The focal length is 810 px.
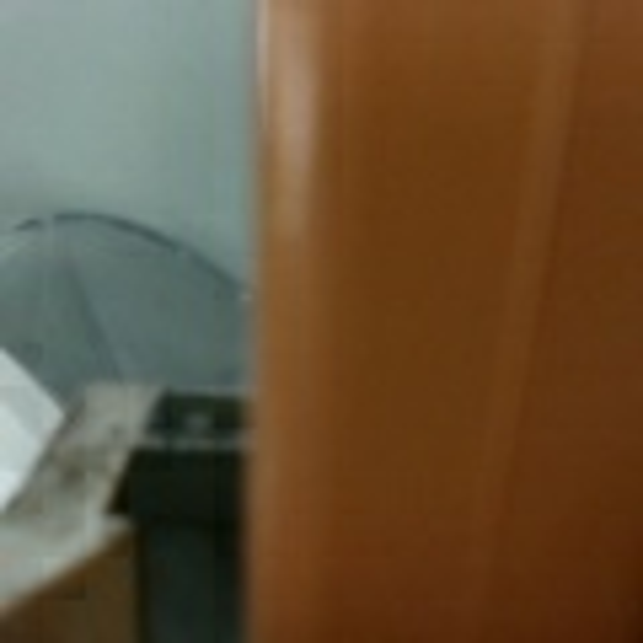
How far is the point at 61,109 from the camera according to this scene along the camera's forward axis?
0.277m

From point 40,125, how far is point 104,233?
0.043 meters

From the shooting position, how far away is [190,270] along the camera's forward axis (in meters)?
0.270

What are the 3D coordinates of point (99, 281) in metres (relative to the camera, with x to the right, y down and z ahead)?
(-0.089, -0.024, 0.292)

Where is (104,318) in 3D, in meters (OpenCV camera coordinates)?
(-0.089, -0.010, 0.297)

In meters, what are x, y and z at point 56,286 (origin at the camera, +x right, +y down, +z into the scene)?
(-0.093, -0.019, 0.261)

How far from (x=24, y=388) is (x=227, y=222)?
0.086 meters

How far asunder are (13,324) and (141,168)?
66 millimetres

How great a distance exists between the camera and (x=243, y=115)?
0.777ft

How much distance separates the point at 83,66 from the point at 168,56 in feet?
0.124

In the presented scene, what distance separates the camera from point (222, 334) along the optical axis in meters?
0.269

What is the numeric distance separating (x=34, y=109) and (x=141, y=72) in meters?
0.054

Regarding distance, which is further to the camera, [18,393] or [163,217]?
[163,217]

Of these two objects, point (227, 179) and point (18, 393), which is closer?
point (18, 393)

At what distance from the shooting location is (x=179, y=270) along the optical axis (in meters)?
0.273

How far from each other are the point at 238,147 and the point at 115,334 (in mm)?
93

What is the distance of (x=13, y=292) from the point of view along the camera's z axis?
0.826 feet

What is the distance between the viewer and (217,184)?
0.252m

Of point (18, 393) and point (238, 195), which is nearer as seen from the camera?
point (18, 393)

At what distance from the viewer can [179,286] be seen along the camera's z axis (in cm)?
27.6

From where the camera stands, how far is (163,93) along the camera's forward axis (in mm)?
251
